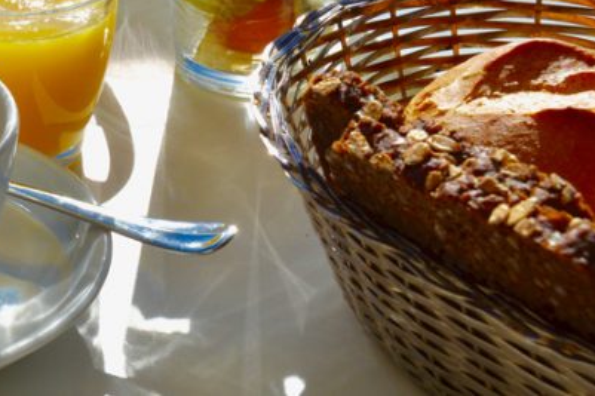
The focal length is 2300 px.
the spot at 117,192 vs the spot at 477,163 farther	the spot at 117,192
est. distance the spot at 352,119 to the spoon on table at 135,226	7.3 centimeters
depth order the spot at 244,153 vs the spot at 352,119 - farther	the spot at 244,153
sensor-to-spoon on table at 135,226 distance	69.5 centimeters
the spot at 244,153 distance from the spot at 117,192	5.1 centimeters
